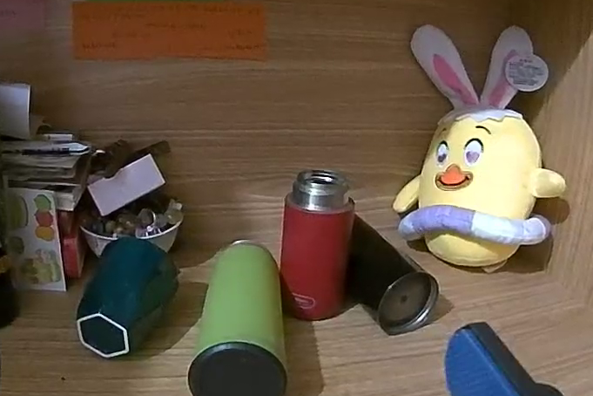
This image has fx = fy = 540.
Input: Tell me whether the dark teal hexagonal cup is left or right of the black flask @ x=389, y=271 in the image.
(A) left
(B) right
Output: (A)
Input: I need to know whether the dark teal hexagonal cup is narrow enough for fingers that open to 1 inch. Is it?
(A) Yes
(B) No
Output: (B)
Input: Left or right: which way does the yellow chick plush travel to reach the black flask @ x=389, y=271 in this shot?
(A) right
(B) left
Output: (B)
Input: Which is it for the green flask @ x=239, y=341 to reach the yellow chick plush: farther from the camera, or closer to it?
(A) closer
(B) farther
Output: (B)
